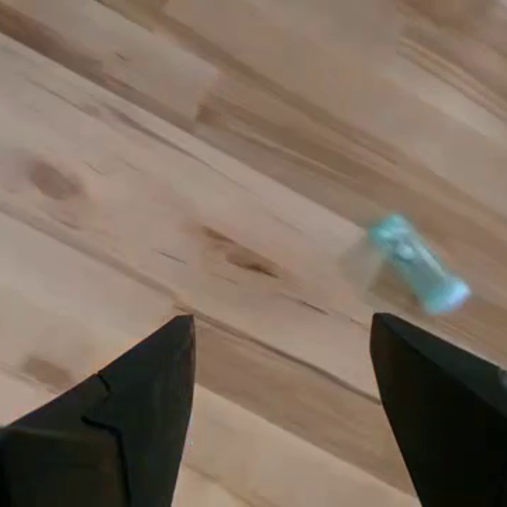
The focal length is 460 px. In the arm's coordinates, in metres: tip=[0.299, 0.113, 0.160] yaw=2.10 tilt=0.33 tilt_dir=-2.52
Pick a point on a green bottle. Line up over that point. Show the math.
Green bottle: pixel (417, 265)
Where the gripper would land: (272, 276)
Offset right in the image: about 0.090 m
Offset up in the image: about 0.008 m
Image right, in the arm's axes = (cos(yaw), sin(yaw)) = (cos(2.10), sin(2.10)) = (-0.505, 0.863)
Image up, in the arm's axes = (-sin(yaw), cos(yaw)) = (-0.863, -0.505)
Move = offset right * image right + offset up * image up = 0.090 * (-0.505, 0.863) + 0.008 * (-0.863, -0.505) = (-0.052, 0.074) m
Goal = tip + move = (0.299, 0.113) + (-0.052, 0.074) = (0.247, 0.187) m
Length of the move = sqrt((-0.052)^2 + 0.074^2) = 0.090 m
Lined up before the move (within 0.02 m)? 0.090 >= 0.02, so no
